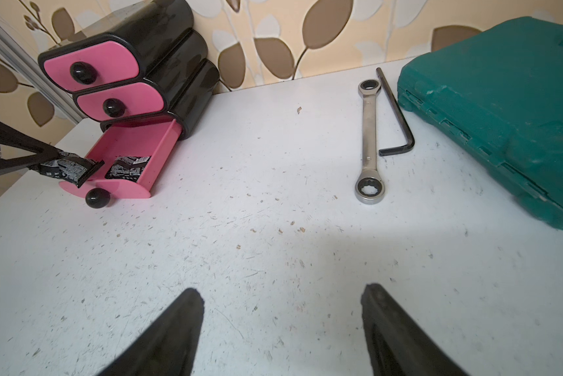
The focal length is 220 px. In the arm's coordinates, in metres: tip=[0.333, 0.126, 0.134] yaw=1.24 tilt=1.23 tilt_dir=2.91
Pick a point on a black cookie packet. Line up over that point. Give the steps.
Black cookie packet: pixel (127, 167)
Going straight down, the gripper lands at: (319, 349)
Offset right in the image ≈ -0.297 m
Offset up in the image ≈ 0.240 m
Image right, in the arm's axes = (cos(yaw), sin(yaw)) = (cos(1.24), sin(1.24)) = (0.325, 0.946)
Image up, in the arm's axes = (-sin(yaw), cos(yaw)) = (-0.946, 0.325)
Move = offset right * image right + offset up * image up = -0.297 * (0.325, 0.946) + 0.240 * (-0.946, 0.325) = (-0.324, -0.203) m
New position = tip + move = (0.333, 0.126) + (-0.324, -0.203) = (0.009, -0.077) m
Distance to move = sqrt((-0.324)^2 + (-0.203)^2) = 0.382 m
Already lined up (within 0.02 m)? 0.382 >= 0.02, so no
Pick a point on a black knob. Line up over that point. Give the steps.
Black knob: pixel (84, 73)
Going straight down, the gripper lands at: (319, 349)
Offset right in the image ≈ -0.294 m
Offset up in the image ≈ 0.298 m
Image right, in the arm's axes = (cos(yaw), sin(yaw)) = (cos(1.24), sin(1.24)) = (0.325, 0.946)
Image up, in the arm's axes = (-sin(yaw), cos(yaw)) = (-0.946, 0.325)
Move = offset right * image right + offset up * image up = -0.294 * (0.325, 0.946) + 0.298 * (-0.946, 0.325) = (-0.377, -0.181) m
New position = tip + move = (0.333, 0.126) + (-0.377, -0.181) = (-0.044, -0.055) m
Distance to move = sqrt((-0.377)^2 + (-0.181)^2) = 0.418 m
Already lined up (within 0.02 m)? 0.418 >= 0.02, so no
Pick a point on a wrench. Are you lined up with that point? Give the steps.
Wrench: pixel (369, 185)
Going straight down, the gripper lands at: (319, 349)
Offset right in the image ≈ 0.081 m
Offset up in the image ≈ 0.149 m
Image right, in the arm's axes = (cos(yaw), sin(yaw)) = (cos(1.24), sin(1.24)) = (0.325, 0.946)
Image up, in the arm's axes = (-sin(yaw), cos(yaw)) = (-0.946, 0.325)
Move = offset right * image right + offset up * image up = 0.081 * (0.325, 0.946) + 0.149 * (-0.946, 0.325) = (-0.115, 0.125) m
New position = tip + move = (0.333, 0.126) + (-0.115, 0.125) = (0.218, 0.251) m
Distance to move = sqrt((-0.115)^2 + 0.125^2) = 0.170 m
Lined up (within 0.02 m)? 0.170 >= 0.02, so no
